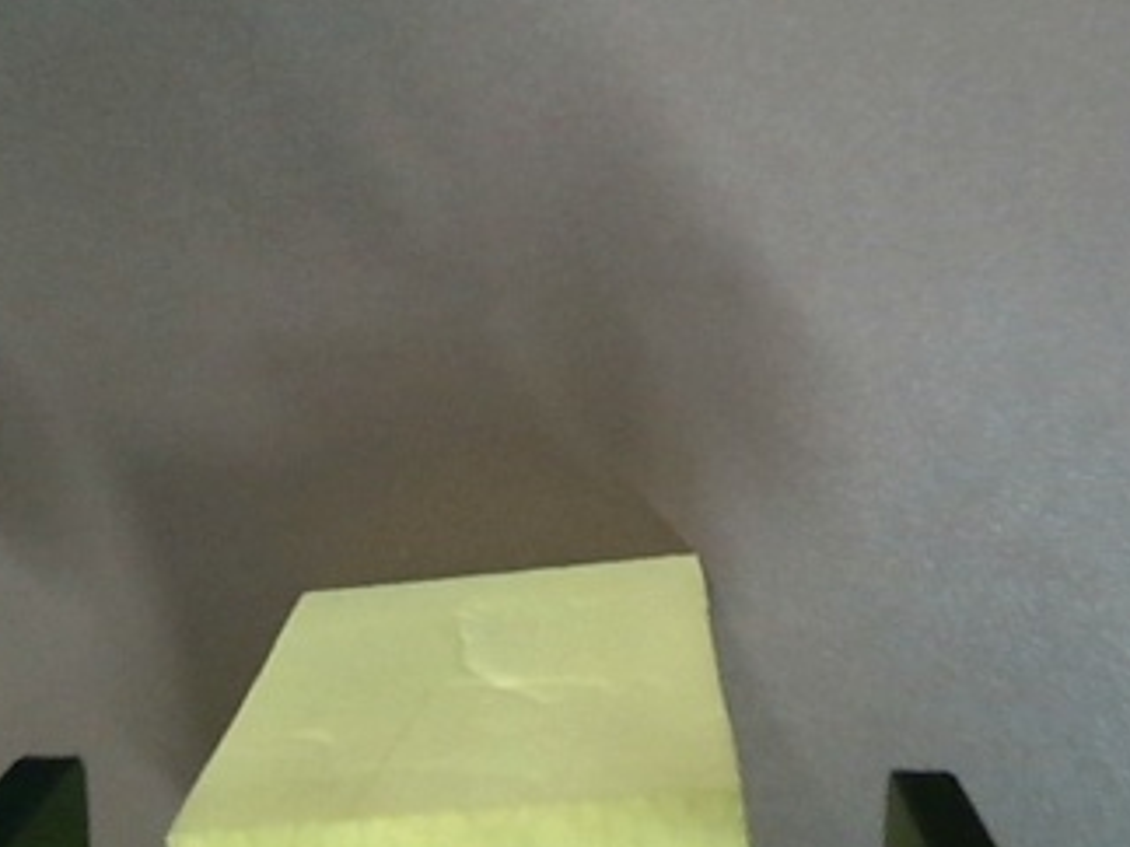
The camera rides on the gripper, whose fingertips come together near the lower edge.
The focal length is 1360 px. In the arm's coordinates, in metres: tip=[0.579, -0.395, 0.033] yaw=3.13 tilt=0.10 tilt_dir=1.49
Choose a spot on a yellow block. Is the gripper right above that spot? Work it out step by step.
Yellow block: pixel (460, 845)
Spot straight below the gripper: (489, 839)
Gap right in the image ≈ 0.000 m
Gap up in the image ≈ 0.018 m
Image right, in the arm's axes = (cos(yaw), sin(yaw)) = (cos(3.13), sin(3.13)) = (-1.000, 0.012)
Image up, in the arm's axes = (-sin(yaw), cos(yaw)) = (-0.012, -1.000)
Move = gap right × image right + gap up × image up = 0.000 × (-1.000, 0.012) + 0.018 × (-0.012, -1.000) = (0.000, -0.018) m
Target = tip + move = (0.579, -0.395) + (0.000, -0.018) = (0.579, -0.413) m
Distance to move = √(0.000² + (-0.018)²) = 0.018 m
Lined up (within 0.02 m)? 0.018 < 0.02, so yes
